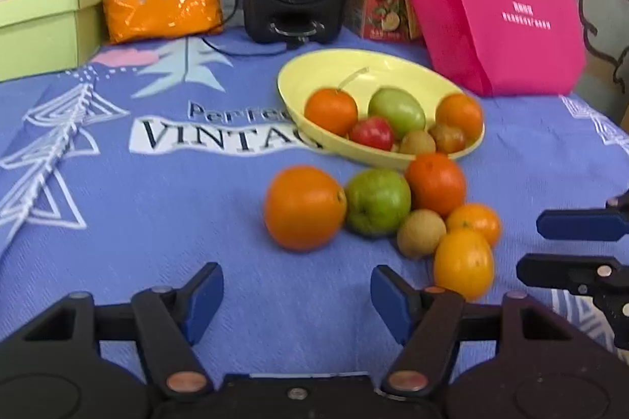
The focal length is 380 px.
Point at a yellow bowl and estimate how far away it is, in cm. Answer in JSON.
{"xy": [313, 71], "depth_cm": 35.6}
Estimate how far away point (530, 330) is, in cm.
7.5
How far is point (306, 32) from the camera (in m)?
0.434
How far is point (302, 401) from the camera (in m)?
0.054
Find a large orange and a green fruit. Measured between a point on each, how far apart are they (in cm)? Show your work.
Large orange: pixel (305, 203), depth ≈ 17.7 cm
Green fruit: pixel (378, 194), depth ≈ 19.0 cm
Gap in the image plane ≈ 3.8 cm
Depth gap = 19.0 - 17.7 = 1.3 cm
Total distance = √(gap in the image plane² + depth gap²) = √(3.8² + 1.3²) = 4.0 cm
